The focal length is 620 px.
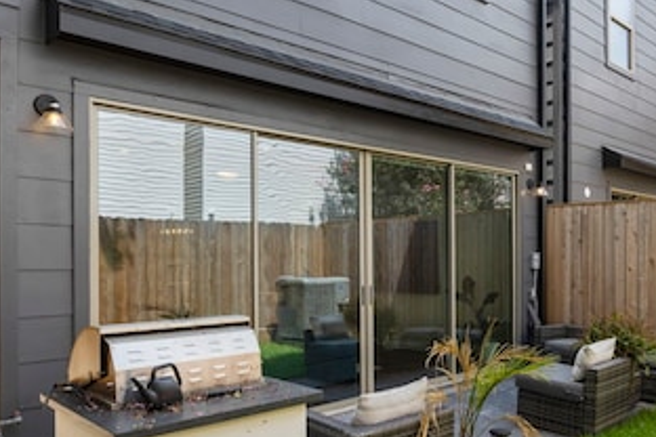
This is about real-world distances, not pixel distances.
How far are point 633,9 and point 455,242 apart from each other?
5146mm

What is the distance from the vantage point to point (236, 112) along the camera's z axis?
4.32 metres

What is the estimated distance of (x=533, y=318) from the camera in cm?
676

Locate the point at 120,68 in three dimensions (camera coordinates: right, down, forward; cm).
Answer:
(-117, -86, 387)

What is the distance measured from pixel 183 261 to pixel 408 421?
1.79 m

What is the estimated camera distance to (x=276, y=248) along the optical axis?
4.46 m

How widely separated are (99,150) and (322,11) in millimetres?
2097

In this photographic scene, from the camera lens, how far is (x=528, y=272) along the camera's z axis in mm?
6808

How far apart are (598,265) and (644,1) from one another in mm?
4682

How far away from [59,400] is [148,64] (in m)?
2.15

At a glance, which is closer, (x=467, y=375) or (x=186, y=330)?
(x=186, y=330)

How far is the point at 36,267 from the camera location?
11.6 ft

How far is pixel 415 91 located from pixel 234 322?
3.26 meters

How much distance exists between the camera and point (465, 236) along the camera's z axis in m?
6.13

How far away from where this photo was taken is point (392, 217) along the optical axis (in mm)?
5382

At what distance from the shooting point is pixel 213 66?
4.07 m

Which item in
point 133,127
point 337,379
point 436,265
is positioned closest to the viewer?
point 133,127

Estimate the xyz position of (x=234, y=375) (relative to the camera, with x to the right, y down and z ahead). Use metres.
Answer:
(-0.38, 0.66, 2.63)

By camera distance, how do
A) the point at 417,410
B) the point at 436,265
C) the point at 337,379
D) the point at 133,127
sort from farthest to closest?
the point at 436,265 > the point at 337,379 > the point at 133,127 > the point at 417,410

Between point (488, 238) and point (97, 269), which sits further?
point (488, 238)

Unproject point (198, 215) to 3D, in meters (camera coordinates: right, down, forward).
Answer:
(-0.79, -0.01, 4.10)

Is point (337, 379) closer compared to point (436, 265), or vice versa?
point (337, 379)

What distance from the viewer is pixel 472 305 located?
618 centimetres
